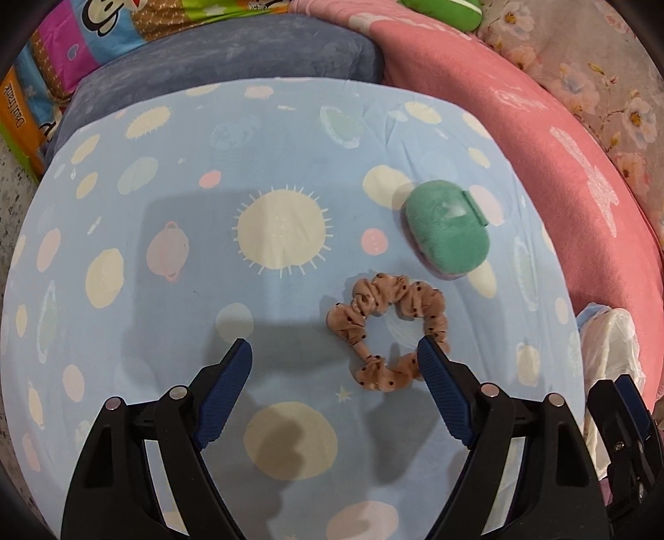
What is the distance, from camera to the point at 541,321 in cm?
17.5

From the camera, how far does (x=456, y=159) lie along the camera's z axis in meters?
0.233

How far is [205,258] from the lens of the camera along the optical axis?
0.500 feet

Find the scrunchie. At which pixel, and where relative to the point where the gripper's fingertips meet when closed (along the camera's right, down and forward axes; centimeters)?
(387, 332), offset (3.4, 0.4, 2.1)

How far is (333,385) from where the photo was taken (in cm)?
13.6

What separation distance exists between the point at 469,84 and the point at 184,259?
477mm

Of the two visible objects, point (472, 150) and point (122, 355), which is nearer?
point (122, 355)

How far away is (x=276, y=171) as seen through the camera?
18.7cm

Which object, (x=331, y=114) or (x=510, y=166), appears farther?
(x=510, y=166)

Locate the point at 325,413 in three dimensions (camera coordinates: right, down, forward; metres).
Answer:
(-0.004, 0.082, 0.129)

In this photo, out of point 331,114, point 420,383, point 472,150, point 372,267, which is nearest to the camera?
point 420,383

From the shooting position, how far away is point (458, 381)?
0.260ft

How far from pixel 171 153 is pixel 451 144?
0.294m

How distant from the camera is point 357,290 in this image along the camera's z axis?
0.499 feet

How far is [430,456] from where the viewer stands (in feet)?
0.407

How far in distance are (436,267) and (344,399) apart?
0.105 metres

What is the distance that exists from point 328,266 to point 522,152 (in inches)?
14.42

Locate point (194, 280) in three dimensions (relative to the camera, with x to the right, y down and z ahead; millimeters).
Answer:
(-88, 7, 146)
